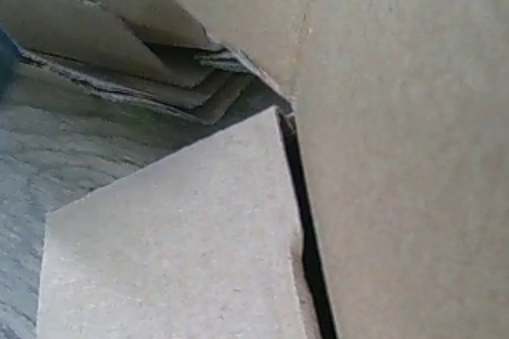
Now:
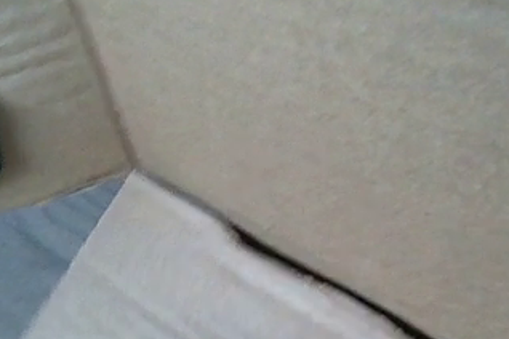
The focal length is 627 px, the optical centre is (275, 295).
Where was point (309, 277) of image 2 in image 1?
moved
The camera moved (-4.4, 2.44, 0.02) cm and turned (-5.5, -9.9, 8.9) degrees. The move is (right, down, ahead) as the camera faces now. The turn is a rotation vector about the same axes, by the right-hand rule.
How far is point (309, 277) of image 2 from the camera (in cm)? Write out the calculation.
In image 1: it moved, so can't triangulate
Estimated depth ≈ 11.2 cm
